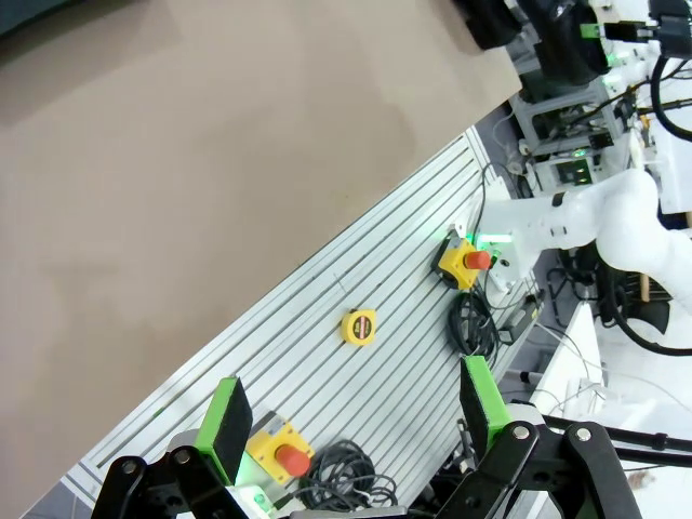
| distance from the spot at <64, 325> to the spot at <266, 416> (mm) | 347 |
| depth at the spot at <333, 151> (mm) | 473 |
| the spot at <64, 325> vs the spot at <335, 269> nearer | spot at <64, 325> |
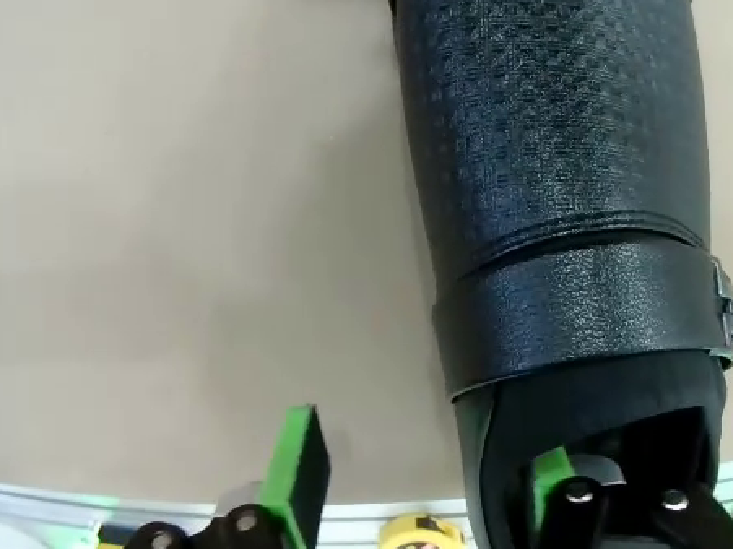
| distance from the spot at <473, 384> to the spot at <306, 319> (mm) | 94 |
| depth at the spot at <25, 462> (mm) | 238 |
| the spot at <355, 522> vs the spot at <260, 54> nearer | spot at <260, 54> |
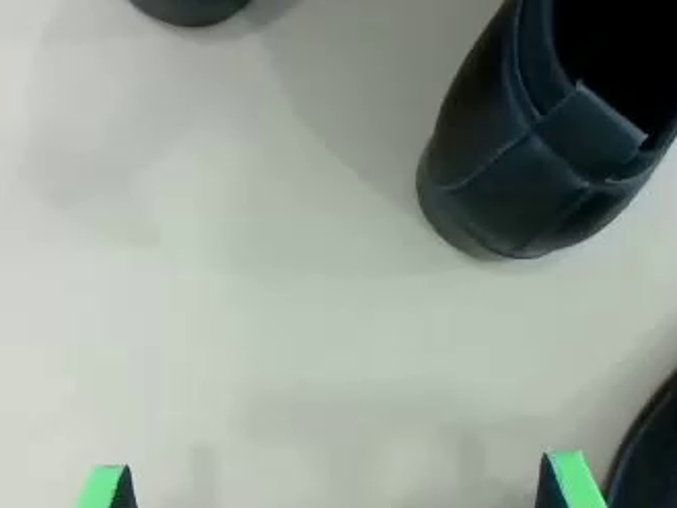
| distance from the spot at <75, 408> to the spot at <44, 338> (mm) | 27 |
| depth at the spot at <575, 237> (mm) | 235 |
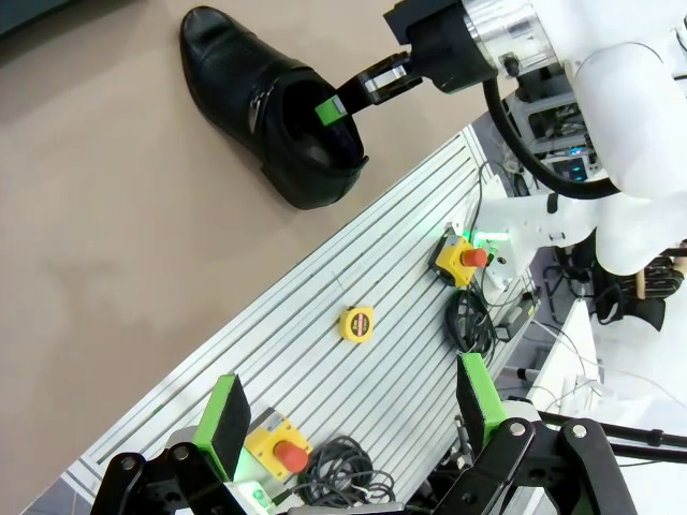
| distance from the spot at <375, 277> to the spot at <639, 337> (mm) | 2768 |
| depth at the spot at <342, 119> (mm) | 365 |
